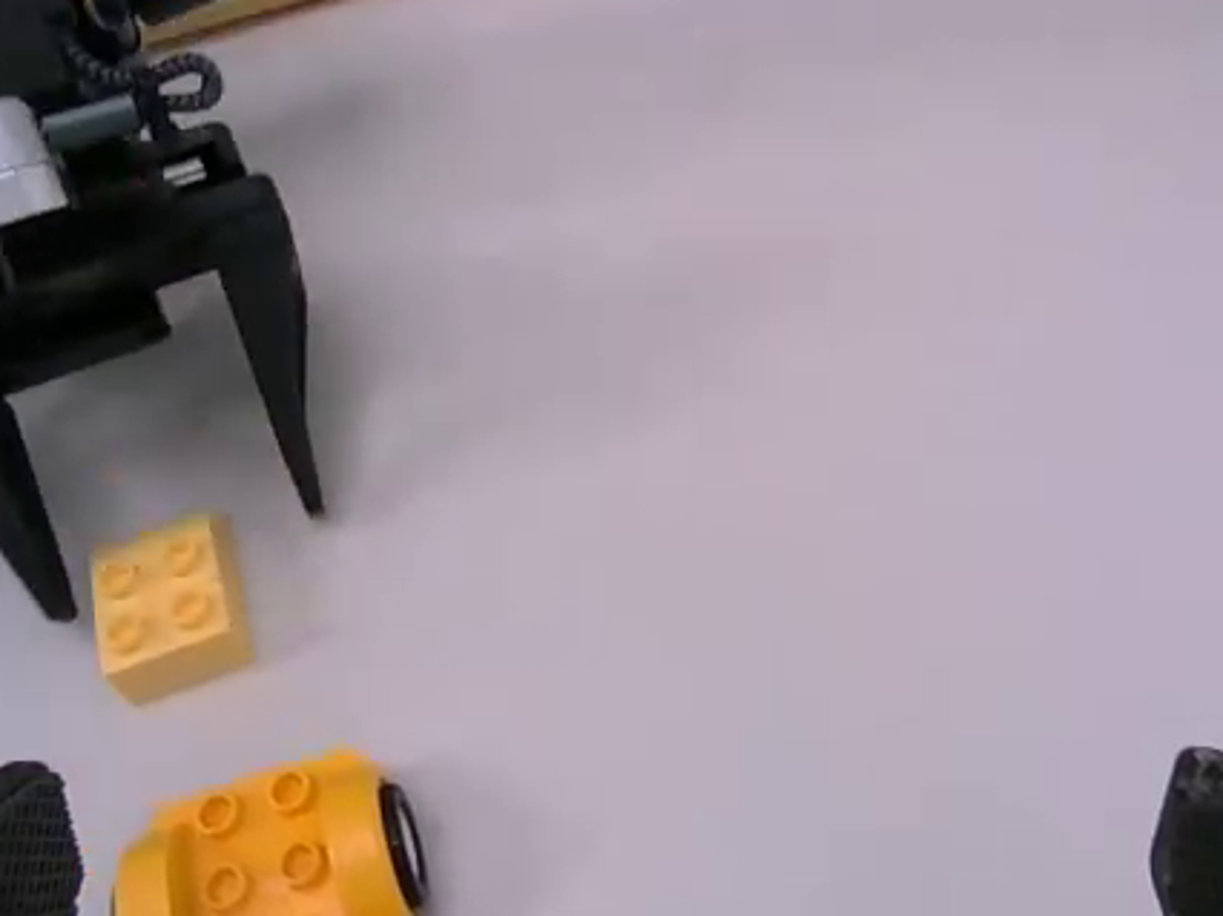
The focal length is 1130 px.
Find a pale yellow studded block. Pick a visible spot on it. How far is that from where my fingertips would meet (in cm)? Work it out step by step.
Where the fingertips would meet: pixel (611, 819), depth: about 9.5 cm
Pale yellow studded block: pixel (162, 587), depth: about 28.0 cm
Forward = object depth - fingertip depth = 28.0 - 9.5 = 18.5 cm
Right of the fingertips: about -11.1 cm
Down from the fingertips: about 1.0 cm
Distance = sqrt(forward^2 + right^2 + down^2) = sqrt(18.5^2 + (-11.1)^2 + 1.0^2) = 21.6 cm
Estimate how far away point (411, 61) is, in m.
0.436
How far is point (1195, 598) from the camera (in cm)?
27.7
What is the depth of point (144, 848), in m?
0.232
